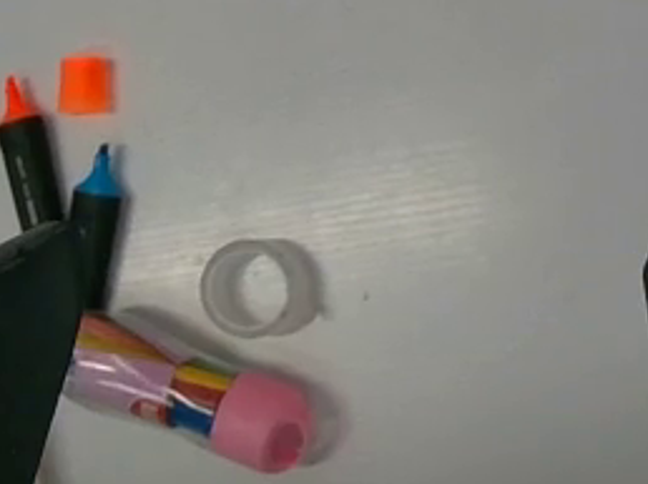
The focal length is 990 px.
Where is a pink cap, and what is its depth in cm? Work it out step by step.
Pixel: (262, 432)
Edges: (219, 405), (311, 439)
Apparent size = √((311 - 219)² + (439 - 405)²) = 98 px
Physical size ≈ 4.6 cm
Distance from the camera = focal length × physical size / apparent size = 990 × 4.6 / 98 = 46.5 cm
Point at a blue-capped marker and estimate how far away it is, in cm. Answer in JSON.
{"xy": [94, 201], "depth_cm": 51.6}
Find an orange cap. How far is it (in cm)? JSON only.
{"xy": [84, 71], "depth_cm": 53.4}
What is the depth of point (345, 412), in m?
0.482
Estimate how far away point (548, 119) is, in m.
0.468
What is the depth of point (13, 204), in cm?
54.6
